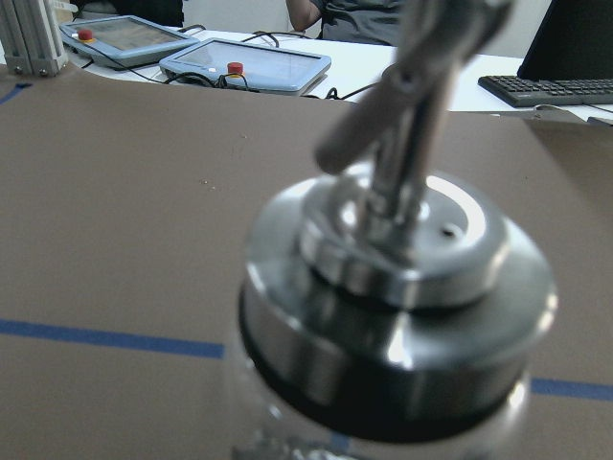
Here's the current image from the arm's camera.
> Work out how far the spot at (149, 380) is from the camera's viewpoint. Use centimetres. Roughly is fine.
23
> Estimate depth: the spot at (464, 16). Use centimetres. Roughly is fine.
16
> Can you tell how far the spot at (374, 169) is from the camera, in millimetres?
215
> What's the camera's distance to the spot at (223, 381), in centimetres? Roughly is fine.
24
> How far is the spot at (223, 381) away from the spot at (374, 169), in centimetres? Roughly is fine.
14
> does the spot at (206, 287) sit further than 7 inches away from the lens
yes
